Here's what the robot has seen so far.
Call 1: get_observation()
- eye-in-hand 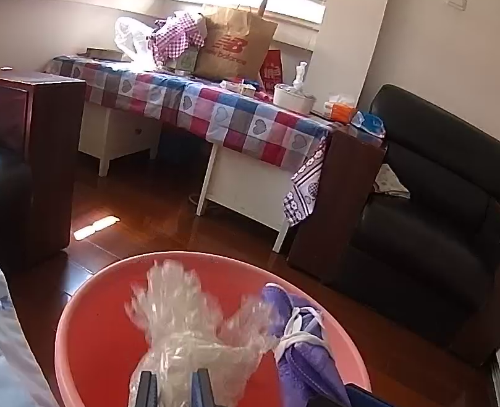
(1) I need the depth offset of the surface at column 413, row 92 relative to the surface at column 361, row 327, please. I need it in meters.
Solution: 0.50 m
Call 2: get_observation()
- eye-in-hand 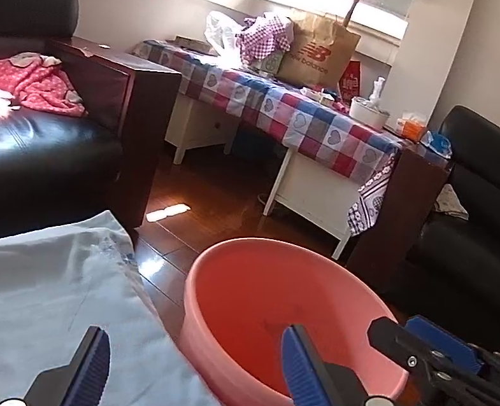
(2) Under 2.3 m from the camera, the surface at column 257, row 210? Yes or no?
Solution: yes
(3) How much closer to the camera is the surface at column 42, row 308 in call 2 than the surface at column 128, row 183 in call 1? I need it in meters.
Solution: 1.39 m
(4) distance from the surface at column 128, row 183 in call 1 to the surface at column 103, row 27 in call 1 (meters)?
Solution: 0.89 m
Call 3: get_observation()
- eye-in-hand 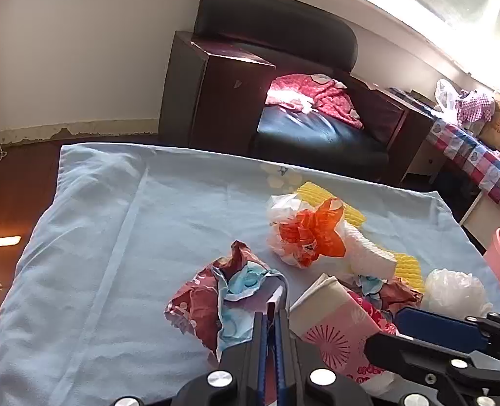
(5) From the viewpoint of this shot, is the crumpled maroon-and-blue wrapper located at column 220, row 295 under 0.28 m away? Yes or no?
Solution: yes
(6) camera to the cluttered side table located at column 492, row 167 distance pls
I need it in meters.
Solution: 1.17 m
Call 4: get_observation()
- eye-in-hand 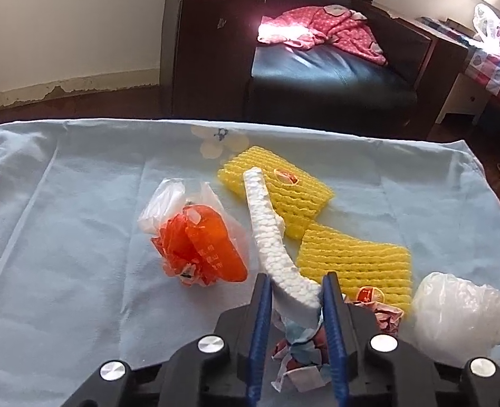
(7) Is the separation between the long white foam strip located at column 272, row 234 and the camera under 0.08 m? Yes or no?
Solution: no
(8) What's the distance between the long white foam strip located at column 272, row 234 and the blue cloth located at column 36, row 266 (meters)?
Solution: 0.16 m
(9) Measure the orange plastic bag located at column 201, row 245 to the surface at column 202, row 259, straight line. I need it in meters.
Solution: 0.01 m
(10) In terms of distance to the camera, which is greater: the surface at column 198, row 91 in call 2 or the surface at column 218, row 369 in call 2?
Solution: the surface at column 198, row 91 in call 2
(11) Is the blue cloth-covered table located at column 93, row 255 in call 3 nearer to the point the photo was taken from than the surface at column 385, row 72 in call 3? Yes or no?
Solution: yes
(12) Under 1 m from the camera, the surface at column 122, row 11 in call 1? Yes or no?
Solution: no
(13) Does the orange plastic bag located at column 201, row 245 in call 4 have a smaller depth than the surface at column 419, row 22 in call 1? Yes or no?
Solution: yes
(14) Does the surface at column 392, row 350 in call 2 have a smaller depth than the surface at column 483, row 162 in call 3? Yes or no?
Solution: yes
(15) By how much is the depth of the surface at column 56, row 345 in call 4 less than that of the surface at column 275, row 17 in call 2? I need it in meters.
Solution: 1.58 m
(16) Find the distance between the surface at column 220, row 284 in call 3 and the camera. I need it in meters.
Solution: 0.16 m
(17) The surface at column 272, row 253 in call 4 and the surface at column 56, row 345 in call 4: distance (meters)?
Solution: 0.13 m
